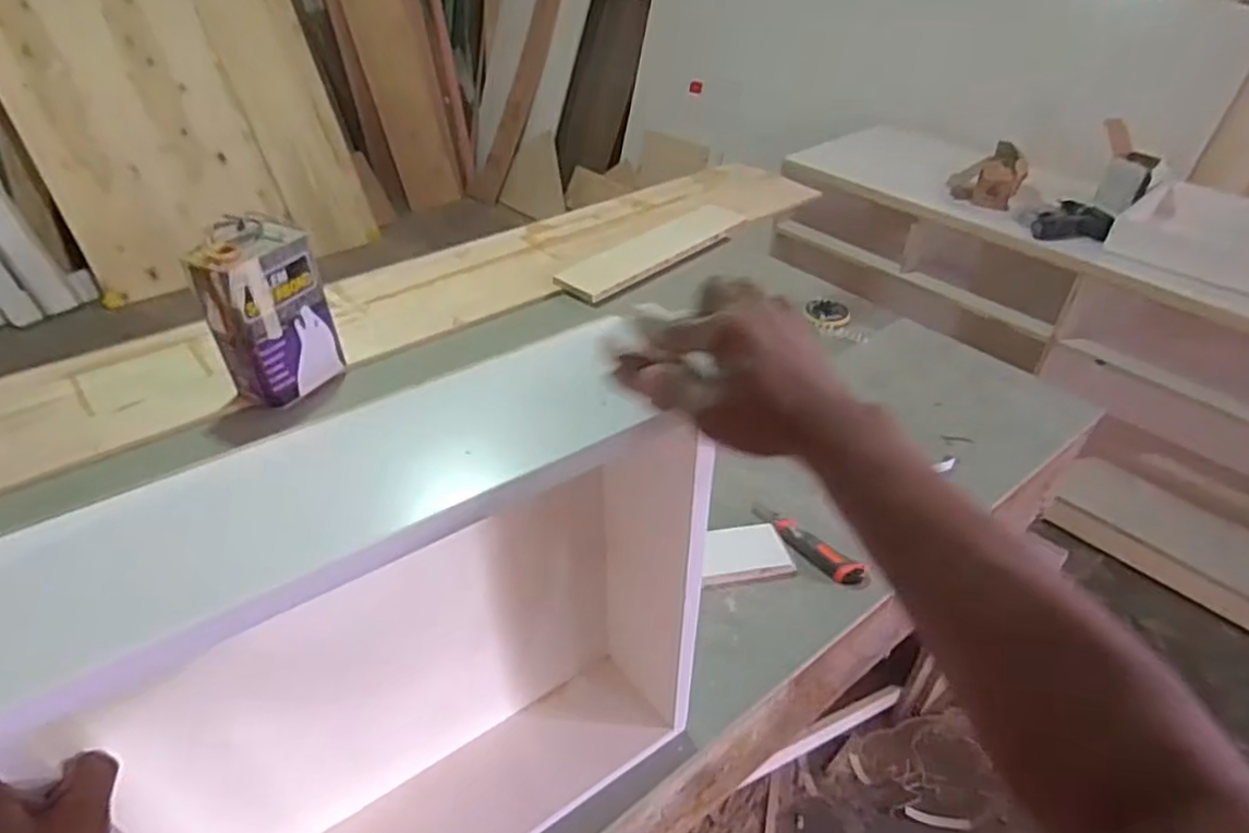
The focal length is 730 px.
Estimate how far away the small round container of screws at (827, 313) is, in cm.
142.5
